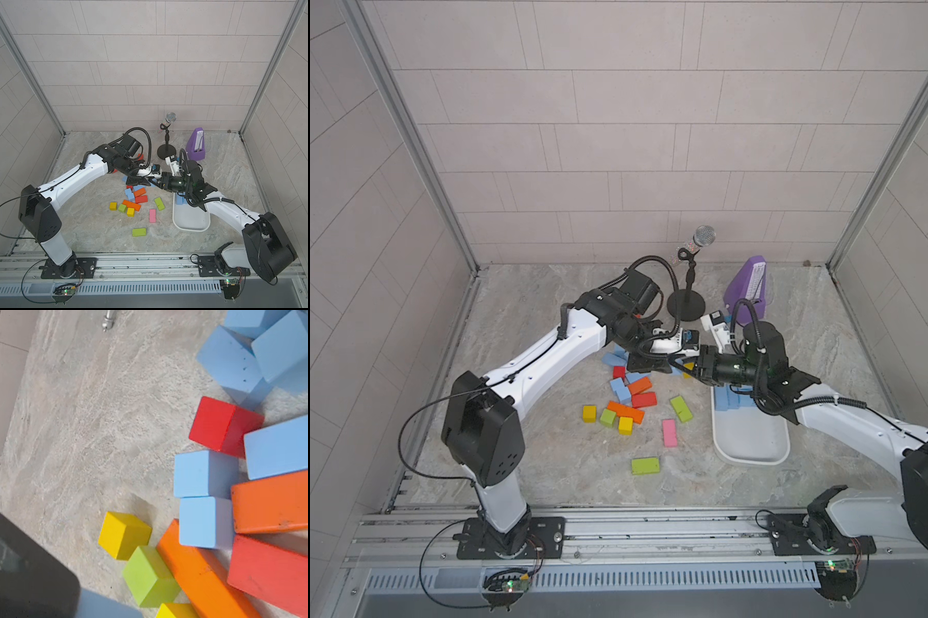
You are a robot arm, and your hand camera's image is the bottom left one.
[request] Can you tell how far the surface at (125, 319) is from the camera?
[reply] Roughly 43.8 cm
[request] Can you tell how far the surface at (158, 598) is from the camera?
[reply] Roughly 31.5 cm
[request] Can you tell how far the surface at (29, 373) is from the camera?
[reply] Roughly 62.8 cm
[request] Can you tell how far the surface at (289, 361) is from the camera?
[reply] Roughly 25.2 cm
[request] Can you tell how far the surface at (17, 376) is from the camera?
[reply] Roughly 70.2 cm
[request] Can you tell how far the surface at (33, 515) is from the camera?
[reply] Roughly 53.9 cm
